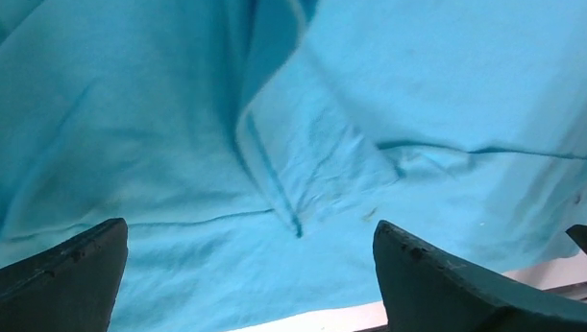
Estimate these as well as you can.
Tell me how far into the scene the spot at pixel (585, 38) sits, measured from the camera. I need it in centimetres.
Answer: 31.6 cm
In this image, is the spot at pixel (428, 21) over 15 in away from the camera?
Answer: No
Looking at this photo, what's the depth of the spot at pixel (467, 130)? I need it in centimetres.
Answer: 27.8 cm
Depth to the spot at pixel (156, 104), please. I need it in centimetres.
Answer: 14.7 cm
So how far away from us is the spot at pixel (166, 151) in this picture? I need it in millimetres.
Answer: 156 mm
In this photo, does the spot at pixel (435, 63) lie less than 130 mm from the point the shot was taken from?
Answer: No
